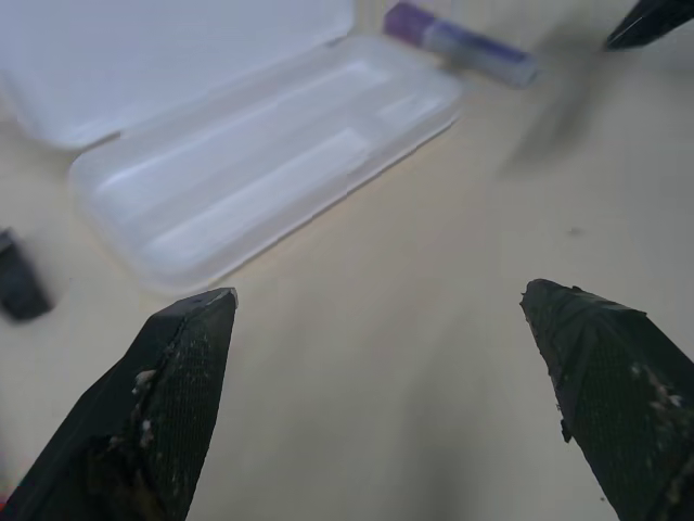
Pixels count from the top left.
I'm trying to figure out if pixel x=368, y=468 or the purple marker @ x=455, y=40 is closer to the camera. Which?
Pixel x=368, y=468.
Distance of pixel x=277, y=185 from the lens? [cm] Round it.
21 cm.
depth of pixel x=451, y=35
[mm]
292 mm.
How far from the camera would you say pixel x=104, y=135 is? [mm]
228 mm.
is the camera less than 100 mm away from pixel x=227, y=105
No.
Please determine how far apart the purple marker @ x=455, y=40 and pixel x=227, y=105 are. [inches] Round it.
6 in.
